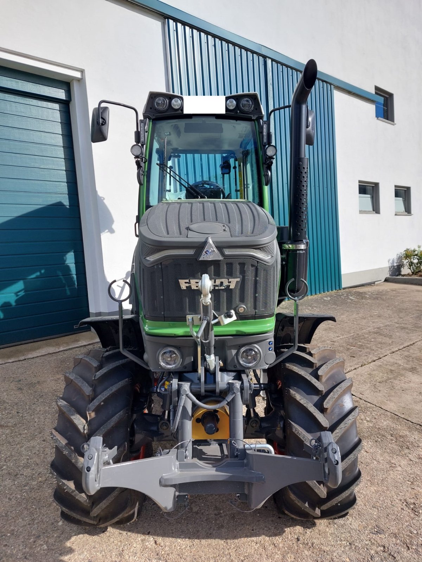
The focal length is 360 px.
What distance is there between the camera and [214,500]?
7.75ft

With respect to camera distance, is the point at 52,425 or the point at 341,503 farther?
the point at 52,425

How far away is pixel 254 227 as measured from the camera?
6.86 ft

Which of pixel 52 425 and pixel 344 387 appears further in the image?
pixel 52 425

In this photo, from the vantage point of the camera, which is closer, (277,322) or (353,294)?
(277,322)

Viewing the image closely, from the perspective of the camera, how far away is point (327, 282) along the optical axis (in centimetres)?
923

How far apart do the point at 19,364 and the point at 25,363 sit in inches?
2.7

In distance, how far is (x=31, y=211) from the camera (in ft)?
18.4

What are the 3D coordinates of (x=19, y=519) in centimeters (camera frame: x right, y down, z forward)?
(-117, 146, 222)

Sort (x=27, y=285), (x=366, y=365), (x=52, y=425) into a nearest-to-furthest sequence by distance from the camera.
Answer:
(x=52, y=425)
(x=366, y=365)
(x=27, y=285)

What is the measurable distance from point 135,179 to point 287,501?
5.27 metres

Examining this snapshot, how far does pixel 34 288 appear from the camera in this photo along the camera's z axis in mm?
5719

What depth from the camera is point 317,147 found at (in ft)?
29.3

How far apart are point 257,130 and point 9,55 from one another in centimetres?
407

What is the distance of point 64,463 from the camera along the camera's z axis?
77.8 inches

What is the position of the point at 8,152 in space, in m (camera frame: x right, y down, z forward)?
(-3.00, -1.90, 5.38)

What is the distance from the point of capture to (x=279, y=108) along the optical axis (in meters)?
3.05

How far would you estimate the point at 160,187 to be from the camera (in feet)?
10.1

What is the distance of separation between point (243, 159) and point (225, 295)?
1.64 metres

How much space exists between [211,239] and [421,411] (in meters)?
2.90

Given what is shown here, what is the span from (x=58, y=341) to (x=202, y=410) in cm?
437

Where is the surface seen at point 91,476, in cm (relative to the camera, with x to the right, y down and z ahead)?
(-53, 86, 160)

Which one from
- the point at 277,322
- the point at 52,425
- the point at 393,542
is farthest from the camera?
the point at 52,425
